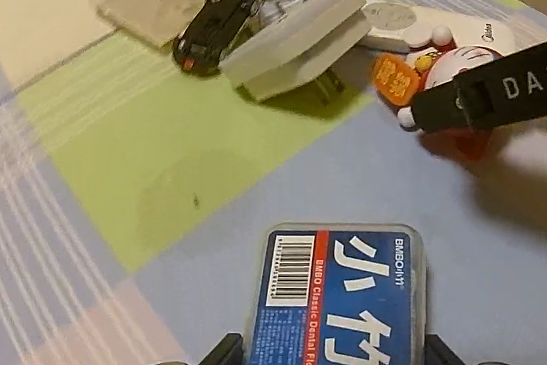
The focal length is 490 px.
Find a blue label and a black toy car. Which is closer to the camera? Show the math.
Blue label: at (330, 358), depth: about 13.6 cm
Black toy car: at (216, 26), depth: about 25.6 cm
Compare the depths: 13.6 < 25.6
Closer to the camera: blue label
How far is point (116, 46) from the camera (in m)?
0.277
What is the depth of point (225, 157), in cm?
22.5
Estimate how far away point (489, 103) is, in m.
0.150
